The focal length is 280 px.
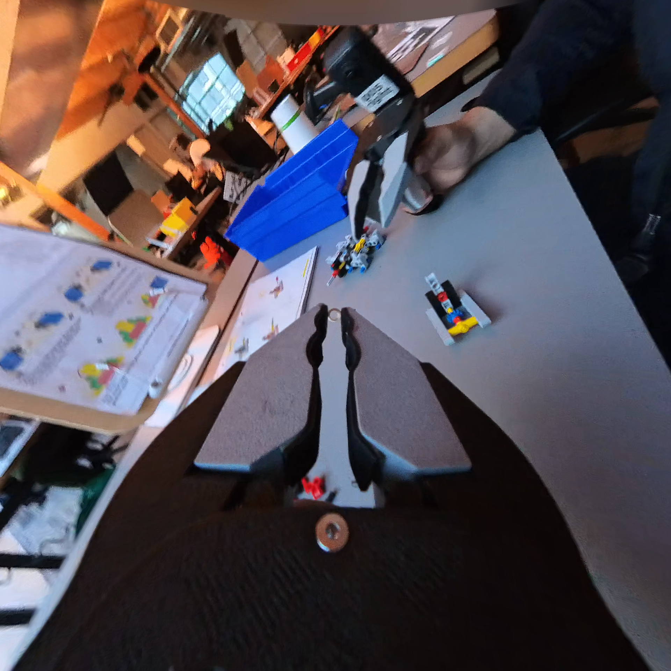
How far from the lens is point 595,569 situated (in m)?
0.138

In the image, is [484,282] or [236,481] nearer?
[236,481]

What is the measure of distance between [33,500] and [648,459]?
447.7 centimetres

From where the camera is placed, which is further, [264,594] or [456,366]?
[456,366]

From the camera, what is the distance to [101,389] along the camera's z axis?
0.424m

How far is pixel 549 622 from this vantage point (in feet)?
0.133

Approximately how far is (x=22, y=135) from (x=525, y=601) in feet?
22.757

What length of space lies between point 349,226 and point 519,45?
301 mm

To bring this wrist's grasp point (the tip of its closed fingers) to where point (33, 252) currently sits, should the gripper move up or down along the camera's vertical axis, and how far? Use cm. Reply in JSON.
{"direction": "up", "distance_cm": 13.2}

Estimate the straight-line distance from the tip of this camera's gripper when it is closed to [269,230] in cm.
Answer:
51.4

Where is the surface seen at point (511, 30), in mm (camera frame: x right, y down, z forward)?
(321, -557, 514)

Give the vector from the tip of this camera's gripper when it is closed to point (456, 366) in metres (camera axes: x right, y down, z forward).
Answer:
(0.103, 0.042, 0.087)

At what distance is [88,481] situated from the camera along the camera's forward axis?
5.302 ft

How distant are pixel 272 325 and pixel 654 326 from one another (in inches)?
16.81

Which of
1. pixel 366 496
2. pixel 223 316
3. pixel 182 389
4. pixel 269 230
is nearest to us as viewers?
pixel 366 496

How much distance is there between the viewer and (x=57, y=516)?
240.3 cm

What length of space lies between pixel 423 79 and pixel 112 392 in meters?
0.762

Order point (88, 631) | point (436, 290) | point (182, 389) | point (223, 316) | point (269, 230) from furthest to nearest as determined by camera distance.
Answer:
point (223, 316) > point (269, 230) > point (182, 389) > point (436, 290) > point (88, 631)

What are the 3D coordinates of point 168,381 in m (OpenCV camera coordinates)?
(-0.277, 0.077, 0.468)

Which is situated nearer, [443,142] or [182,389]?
[443,142]

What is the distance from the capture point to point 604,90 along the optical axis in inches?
13.46

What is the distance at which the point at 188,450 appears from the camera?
0.068 metres

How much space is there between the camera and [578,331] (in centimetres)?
19.9

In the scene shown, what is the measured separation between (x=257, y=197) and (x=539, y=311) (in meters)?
0.712

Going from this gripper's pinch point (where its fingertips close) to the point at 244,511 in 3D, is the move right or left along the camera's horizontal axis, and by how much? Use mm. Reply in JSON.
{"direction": "left", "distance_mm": 17}

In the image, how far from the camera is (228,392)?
8.3cm

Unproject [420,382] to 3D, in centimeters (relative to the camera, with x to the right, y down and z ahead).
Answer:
(2.6, 1.5, 8.7)
